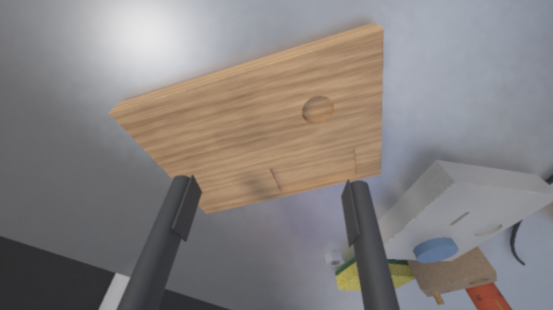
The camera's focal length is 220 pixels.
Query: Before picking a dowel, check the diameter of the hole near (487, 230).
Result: 1.2 inches
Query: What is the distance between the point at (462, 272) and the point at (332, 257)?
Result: 7.6 inches
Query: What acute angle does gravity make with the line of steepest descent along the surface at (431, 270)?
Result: 0°
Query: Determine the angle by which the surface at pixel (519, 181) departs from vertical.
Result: 0°
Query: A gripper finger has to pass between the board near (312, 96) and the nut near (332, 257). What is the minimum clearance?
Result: 6.9 inches
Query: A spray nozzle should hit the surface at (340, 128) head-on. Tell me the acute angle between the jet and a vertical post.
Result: 0°
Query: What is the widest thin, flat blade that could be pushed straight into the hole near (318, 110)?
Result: 0.9 inches
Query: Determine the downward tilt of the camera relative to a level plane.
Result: 47°
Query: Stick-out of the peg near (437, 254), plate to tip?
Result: 0.4 inches
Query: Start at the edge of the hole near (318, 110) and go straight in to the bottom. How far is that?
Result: 0.2 inches
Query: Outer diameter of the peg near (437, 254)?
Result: 1.9 inches
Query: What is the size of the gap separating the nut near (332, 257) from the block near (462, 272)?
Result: 4.8 inches
